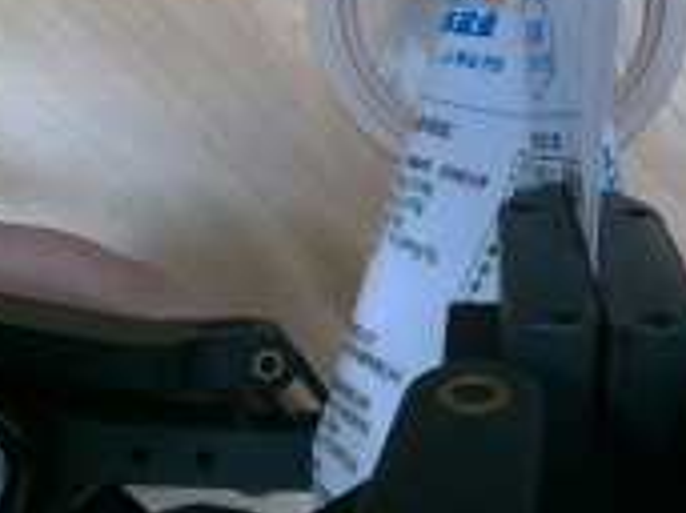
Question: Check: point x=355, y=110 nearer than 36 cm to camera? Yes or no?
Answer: yes

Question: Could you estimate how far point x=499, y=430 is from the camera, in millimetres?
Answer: 69 mm

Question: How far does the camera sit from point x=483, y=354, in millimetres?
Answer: 88 mm

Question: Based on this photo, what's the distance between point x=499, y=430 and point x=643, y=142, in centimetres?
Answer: 21.0 cm

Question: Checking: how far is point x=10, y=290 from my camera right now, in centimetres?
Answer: 18.9 cm

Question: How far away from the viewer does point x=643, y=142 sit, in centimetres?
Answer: 25.8 cm

